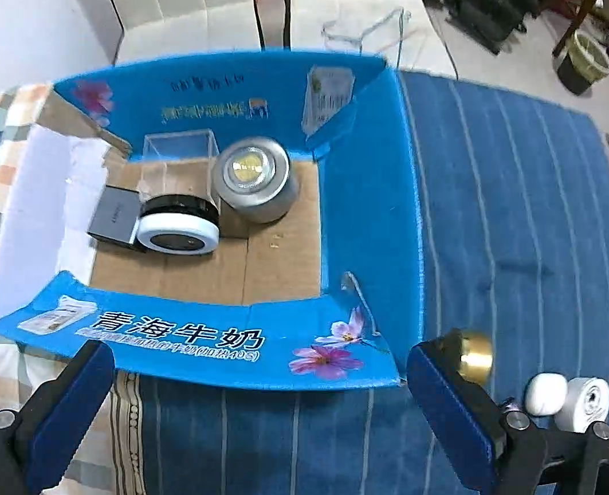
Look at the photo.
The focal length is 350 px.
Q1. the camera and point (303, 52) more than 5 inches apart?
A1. yes

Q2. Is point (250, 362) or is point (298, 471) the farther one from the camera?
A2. point (298, 471)

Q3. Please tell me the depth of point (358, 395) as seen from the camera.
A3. 12.0 inches

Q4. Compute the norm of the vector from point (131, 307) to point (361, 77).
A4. 11.4 inches

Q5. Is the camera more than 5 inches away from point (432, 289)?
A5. yes

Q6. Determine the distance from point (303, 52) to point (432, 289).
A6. 9.6 inches

